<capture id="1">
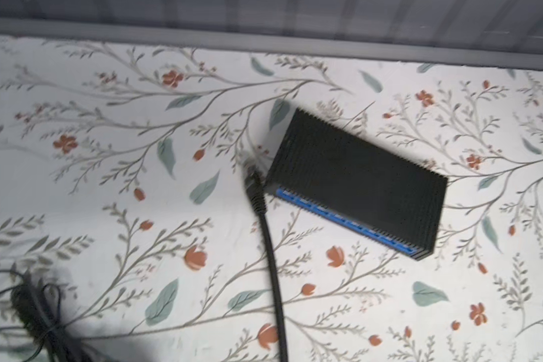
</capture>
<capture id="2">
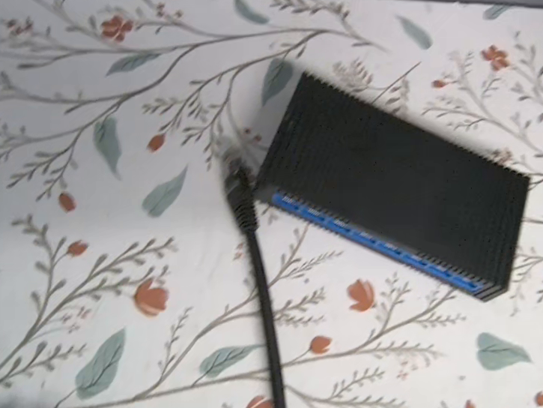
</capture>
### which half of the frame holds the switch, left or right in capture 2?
Right

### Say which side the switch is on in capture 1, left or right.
Right

